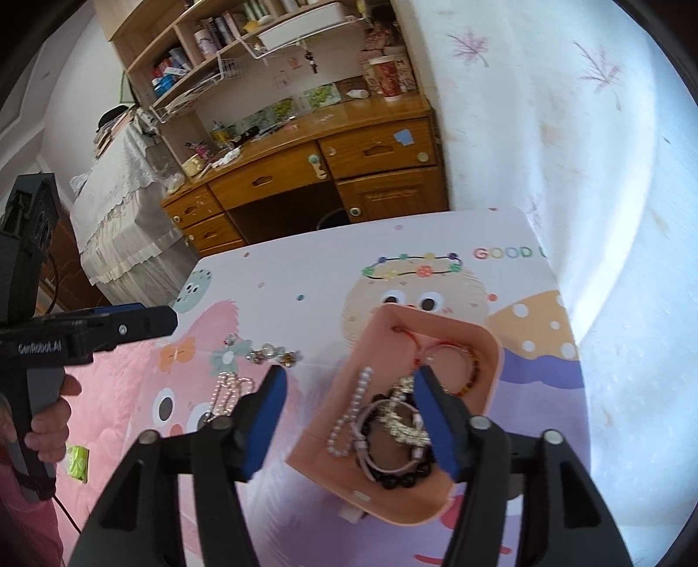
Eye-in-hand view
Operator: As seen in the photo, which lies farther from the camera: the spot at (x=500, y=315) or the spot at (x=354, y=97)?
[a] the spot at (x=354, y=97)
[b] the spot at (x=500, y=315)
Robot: [a]
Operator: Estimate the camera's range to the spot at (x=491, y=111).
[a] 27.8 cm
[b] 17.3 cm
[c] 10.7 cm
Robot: [a]
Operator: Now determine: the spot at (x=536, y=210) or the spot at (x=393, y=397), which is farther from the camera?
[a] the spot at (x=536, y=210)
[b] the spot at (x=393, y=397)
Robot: [a]
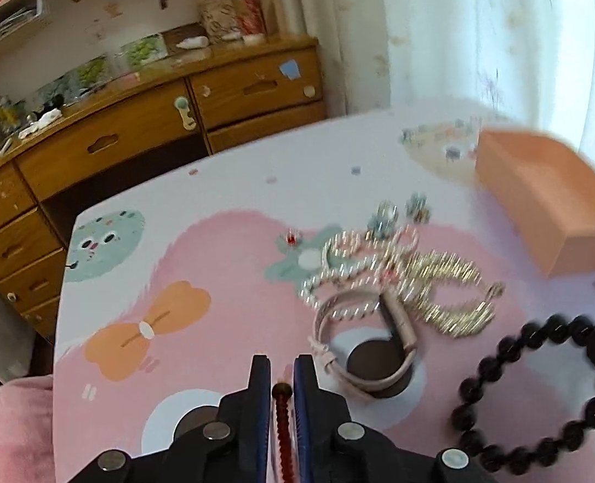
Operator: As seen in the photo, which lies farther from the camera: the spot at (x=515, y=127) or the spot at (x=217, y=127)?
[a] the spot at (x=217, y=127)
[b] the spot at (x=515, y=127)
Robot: [a]
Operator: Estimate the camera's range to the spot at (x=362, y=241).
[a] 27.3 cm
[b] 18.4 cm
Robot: [a]
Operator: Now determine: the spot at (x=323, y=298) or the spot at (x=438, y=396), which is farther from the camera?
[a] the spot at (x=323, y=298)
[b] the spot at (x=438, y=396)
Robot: [a]
